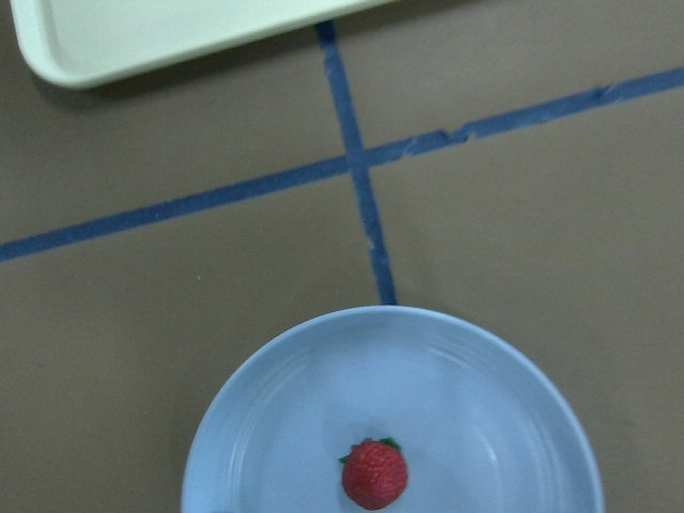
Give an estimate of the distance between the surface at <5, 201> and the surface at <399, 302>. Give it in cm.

about 25.5cm

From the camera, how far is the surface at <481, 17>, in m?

about 0.294m

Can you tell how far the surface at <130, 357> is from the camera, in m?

about 0.302m

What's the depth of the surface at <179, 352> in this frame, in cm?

about 30.0cm

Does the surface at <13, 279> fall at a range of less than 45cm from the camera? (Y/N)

Y

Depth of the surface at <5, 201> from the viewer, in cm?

about 31.1cm

